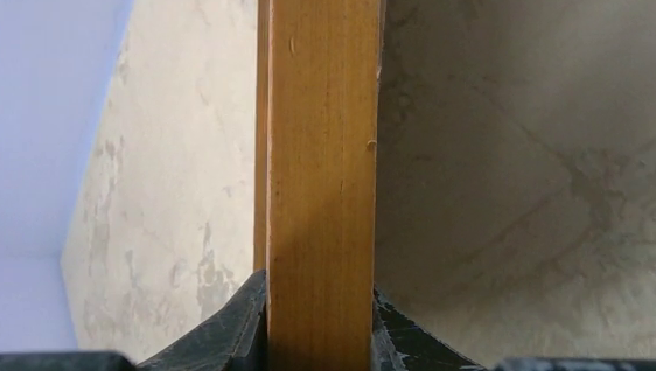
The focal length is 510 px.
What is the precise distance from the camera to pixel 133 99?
0.687m

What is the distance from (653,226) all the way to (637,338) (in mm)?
50

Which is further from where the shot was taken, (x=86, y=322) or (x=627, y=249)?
(x=86, y=322)

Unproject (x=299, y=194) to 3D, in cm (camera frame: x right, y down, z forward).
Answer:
(-0.6, 0.2, 9.7)

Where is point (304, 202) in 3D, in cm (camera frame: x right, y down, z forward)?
(-0.5, 0.3, 9.7)

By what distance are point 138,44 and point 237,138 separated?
0.962ft

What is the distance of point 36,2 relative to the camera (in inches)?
25.51

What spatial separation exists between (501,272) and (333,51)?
0.208 m

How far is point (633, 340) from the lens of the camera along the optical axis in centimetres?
22.0

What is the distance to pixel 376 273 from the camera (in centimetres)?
33.8

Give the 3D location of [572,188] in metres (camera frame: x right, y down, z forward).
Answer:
(0.116, 0.001, 0.241)

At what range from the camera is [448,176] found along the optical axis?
294 millimetres

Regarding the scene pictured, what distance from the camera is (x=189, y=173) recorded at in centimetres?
55.6

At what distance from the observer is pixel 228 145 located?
1.611 ft

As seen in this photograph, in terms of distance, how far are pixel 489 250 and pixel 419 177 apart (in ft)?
0.206

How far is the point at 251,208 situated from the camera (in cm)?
45.8

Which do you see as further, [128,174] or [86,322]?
[86,322]

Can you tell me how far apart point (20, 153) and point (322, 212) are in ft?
2.872

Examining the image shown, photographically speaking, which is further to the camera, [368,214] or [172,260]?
[172,260]

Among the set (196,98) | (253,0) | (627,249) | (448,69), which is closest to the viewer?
(627,249)

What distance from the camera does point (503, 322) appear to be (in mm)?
268

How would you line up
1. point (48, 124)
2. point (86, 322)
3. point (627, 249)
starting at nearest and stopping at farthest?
point (627, 249) < point (48, 124) < point (86, 322)

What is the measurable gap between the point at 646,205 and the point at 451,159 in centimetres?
10.3
